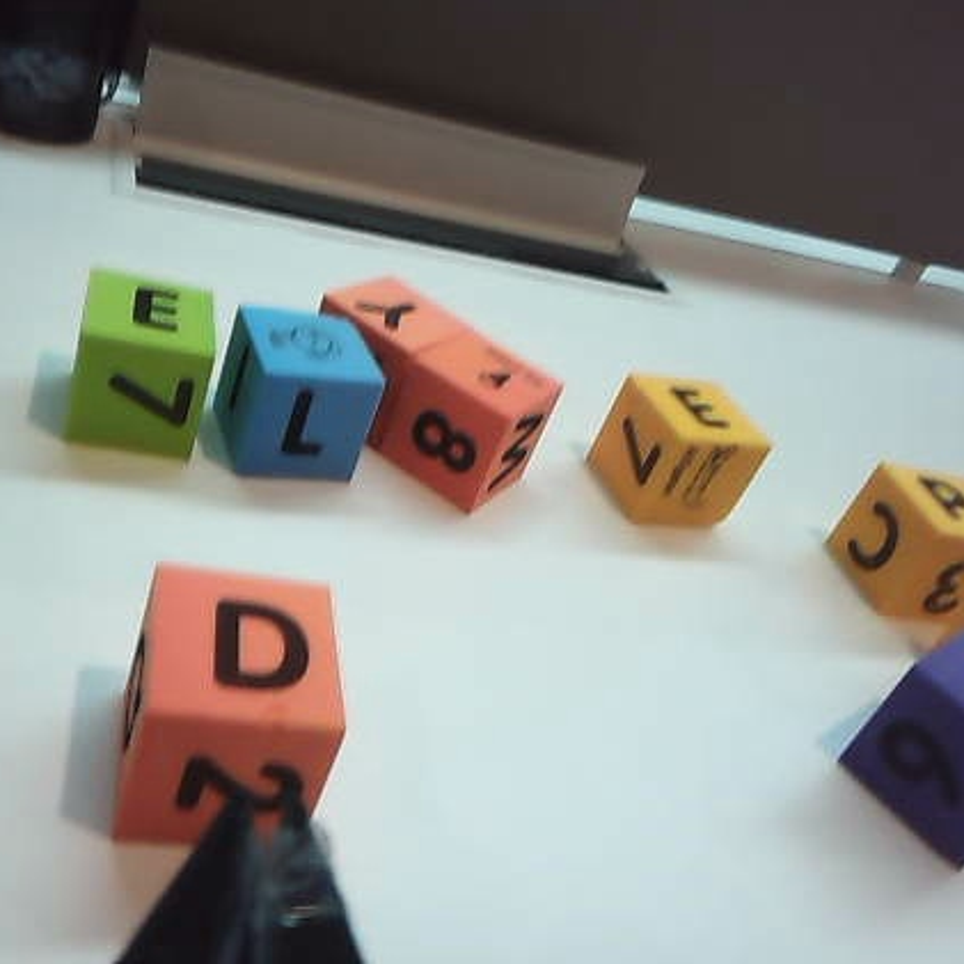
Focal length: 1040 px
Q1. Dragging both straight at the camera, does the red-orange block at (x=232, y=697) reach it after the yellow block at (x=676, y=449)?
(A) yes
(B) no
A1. B

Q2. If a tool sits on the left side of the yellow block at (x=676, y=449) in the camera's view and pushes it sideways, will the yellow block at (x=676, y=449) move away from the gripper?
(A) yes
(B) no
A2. A

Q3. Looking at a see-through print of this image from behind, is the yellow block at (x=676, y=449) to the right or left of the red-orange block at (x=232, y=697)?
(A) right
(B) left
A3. B

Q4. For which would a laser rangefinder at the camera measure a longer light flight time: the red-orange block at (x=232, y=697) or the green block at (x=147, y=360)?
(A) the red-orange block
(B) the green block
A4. B

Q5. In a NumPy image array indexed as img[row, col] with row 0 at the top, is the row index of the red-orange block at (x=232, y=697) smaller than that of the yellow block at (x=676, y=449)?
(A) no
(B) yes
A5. A

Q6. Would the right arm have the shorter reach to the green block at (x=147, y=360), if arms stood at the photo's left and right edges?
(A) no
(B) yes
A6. A

